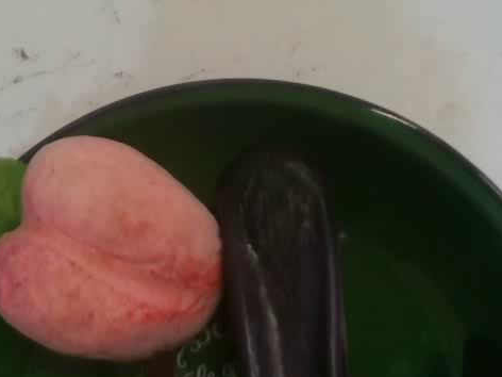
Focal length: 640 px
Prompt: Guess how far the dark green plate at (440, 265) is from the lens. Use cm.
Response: 21.6cm.

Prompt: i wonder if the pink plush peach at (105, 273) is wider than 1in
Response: Yes.

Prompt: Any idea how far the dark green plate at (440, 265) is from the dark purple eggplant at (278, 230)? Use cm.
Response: 5.9cm.

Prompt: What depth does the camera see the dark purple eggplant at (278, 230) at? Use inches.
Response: 7.8in.

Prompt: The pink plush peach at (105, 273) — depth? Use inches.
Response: 7.3in.

